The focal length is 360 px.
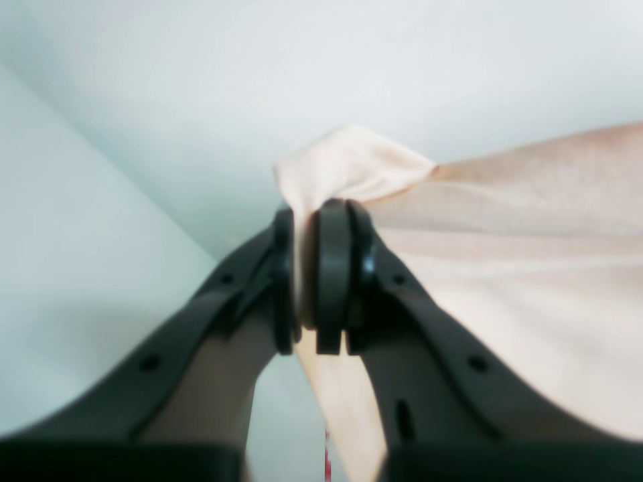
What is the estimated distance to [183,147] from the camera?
23.98 inches

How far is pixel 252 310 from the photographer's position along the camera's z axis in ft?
0.28

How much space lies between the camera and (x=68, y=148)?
58.0 centimetres

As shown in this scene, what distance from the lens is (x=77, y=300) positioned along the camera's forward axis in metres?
0.55

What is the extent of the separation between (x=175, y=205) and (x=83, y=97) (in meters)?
0.23

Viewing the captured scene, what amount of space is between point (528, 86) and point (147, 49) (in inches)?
20.15

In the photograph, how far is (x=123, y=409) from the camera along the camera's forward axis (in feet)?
0.17

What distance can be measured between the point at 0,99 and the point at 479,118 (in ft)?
2.22

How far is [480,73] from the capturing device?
0.47 m

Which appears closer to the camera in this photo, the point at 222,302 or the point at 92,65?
the point at 222,302

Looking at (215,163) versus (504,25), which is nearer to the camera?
(504,25)

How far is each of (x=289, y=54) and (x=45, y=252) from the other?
1.462ft

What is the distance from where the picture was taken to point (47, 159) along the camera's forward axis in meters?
0.55

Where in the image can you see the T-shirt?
[552, 268]

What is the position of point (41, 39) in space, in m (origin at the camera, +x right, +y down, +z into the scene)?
(-0.388, -0.280, 0.498)

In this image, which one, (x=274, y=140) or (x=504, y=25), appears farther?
(x=274, y=140)

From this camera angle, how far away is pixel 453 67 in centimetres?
46.9

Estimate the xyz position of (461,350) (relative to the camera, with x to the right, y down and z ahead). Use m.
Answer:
(0.025, 0.020, 0.066)
